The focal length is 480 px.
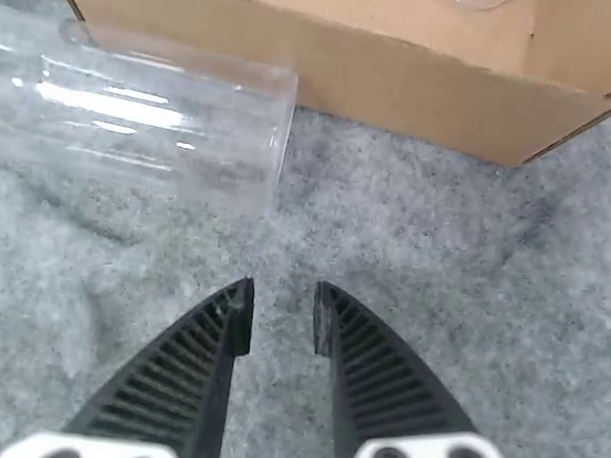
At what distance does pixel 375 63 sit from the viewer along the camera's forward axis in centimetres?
13.2

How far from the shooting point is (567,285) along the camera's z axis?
0.166 m

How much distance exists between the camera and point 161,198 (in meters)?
0.164

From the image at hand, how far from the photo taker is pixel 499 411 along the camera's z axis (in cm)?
15.7

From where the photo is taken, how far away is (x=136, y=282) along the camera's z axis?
15.7 centimetres

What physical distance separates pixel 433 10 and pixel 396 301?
10.9 centimetres

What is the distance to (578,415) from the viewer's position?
0.520 ft

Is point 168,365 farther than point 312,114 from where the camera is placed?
No

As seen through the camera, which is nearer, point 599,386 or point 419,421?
point 419,421

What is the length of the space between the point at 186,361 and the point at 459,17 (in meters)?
0.157

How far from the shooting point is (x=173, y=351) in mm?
103

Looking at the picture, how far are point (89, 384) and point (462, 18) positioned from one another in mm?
181

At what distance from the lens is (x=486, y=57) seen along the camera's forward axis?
0.585 feet

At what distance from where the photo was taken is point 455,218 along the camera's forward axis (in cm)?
16.8

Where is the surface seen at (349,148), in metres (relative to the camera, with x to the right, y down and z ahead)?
(0.016, -0.029, 0.170)

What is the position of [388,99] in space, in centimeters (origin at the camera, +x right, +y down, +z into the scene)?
(2.6, -4.0, 15.0)

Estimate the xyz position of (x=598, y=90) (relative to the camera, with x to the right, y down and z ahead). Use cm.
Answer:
(7.8, -3.7, 12.9)

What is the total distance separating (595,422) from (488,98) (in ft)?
0.361

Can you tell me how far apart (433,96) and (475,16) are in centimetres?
6.4

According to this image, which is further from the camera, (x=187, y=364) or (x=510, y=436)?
(x=510, y=436)

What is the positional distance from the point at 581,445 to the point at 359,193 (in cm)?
10.7
